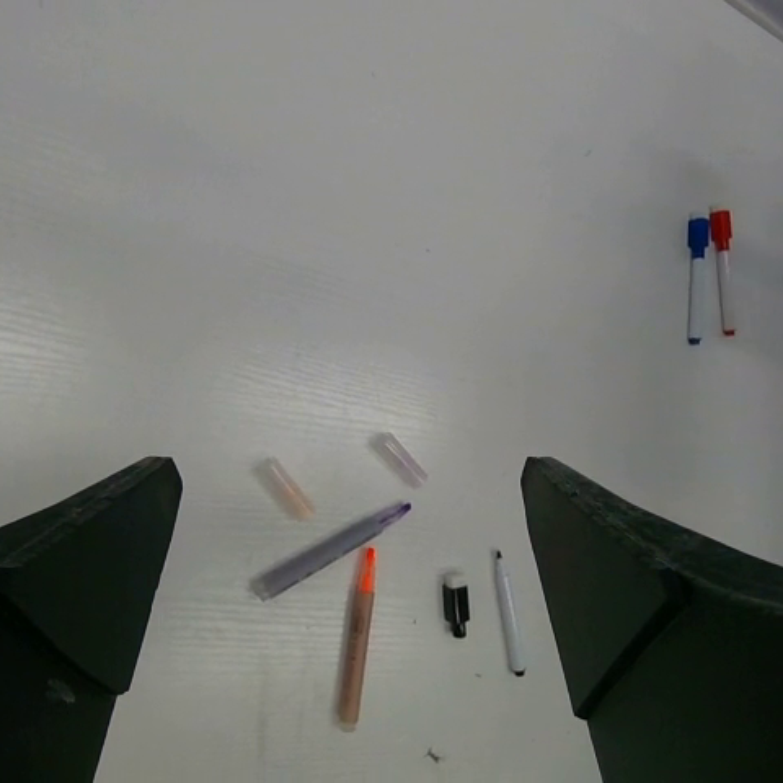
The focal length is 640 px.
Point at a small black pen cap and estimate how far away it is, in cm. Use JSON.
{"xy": [454, 588], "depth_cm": 40.7}
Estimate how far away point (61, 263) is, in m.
0.312
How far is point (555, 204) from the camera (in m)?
0.460
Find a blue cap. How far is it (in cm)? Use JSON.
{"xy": [697, 224], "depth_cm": 52.2}
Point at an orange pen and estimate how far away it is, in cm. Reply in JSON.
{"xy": [356, 651], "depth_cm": 37.6}
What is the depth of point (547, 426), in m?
0.452
